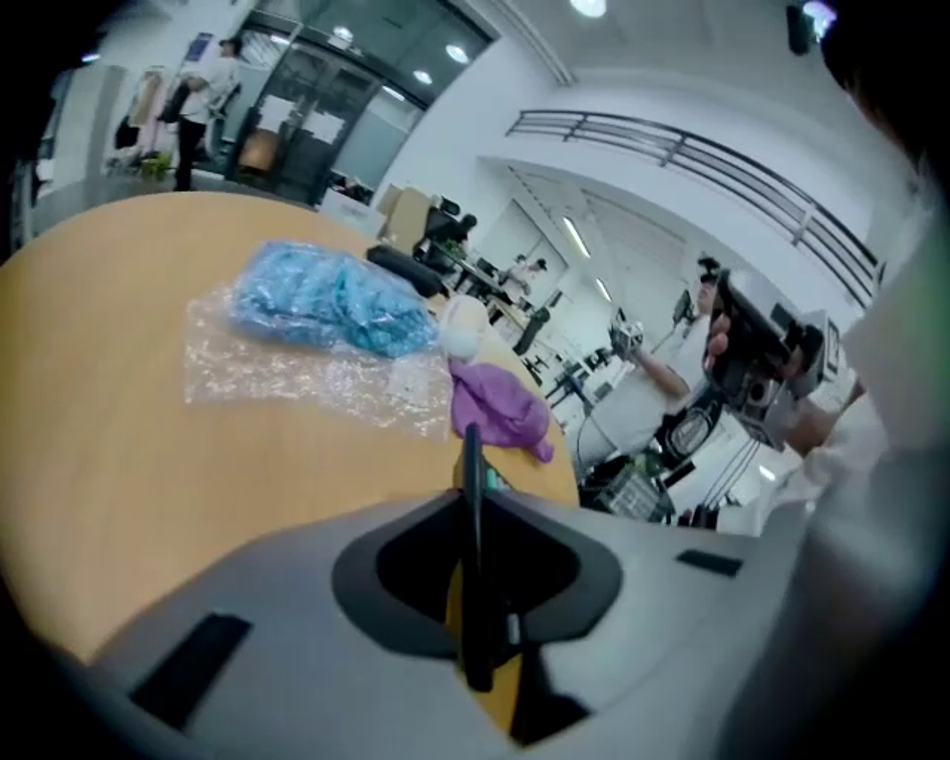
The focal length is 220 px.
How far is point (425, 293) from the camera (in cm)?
42.9
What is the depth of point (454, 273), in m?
2.801
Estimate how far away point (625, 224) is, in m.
2.412
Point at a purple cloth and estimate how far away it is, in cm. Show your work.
Location: (490, 397)
Edge pixels: (490, 444), (512, 374)
Size in pixels = sqrt((512 - 490)**2 + (444 - 374)**2) = 73 px
Physical size ~ 9.7 cm
Depth = focal length * physical size / size in pixels = 220 * 9.7 / 73 = 29.2 cm
